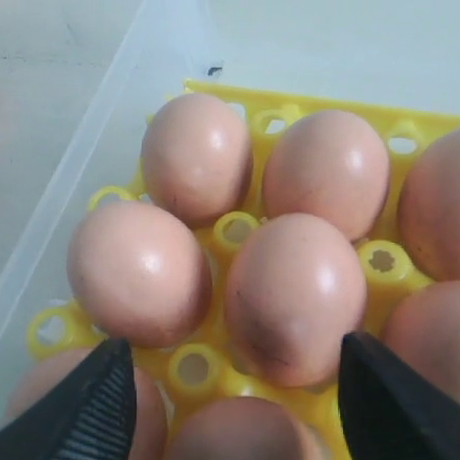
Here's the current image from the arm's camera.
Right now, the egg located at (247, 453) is 0.017m from the gripper tips.
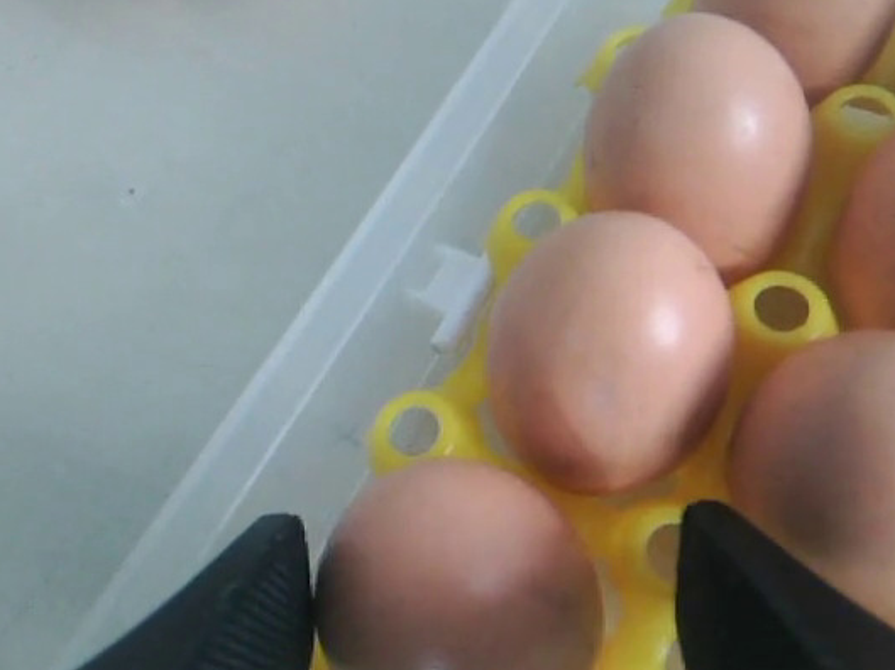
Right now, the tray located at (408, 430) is 0.043m from the gripper tips.
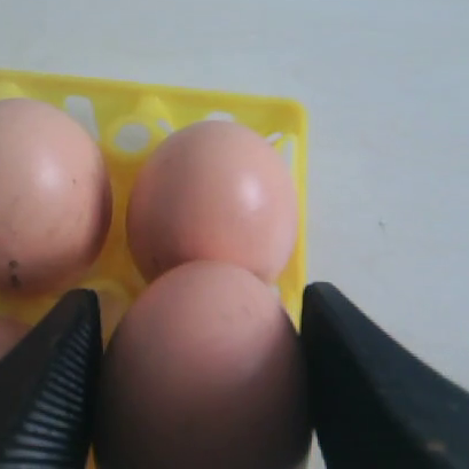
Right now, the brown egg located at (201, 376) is 0.027m from the gripper tips.
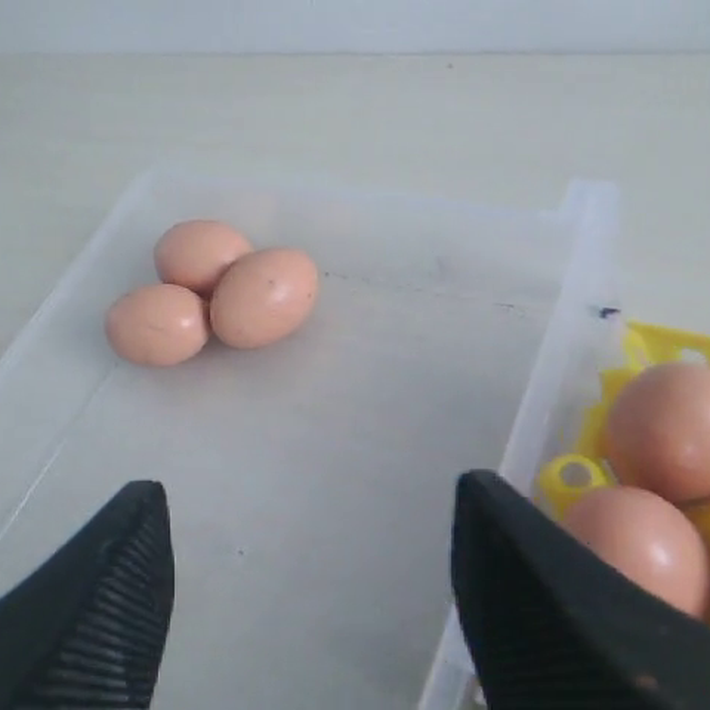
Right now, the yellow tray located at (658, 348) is 0.204m from the gripper tips.
